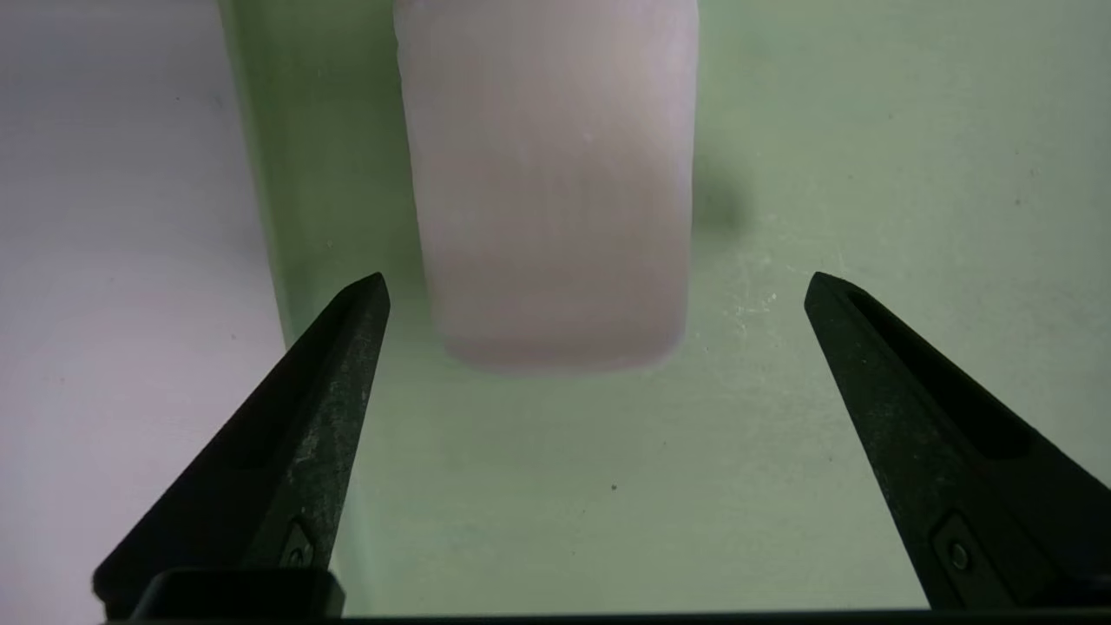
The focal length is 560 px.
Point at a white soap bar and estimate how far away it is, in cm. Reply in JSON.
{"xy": [549, 81], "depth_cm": 10.8}
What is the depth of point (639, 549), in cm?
18.6
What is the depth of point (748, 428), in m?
0.168
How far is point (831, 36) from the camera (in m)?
0.129
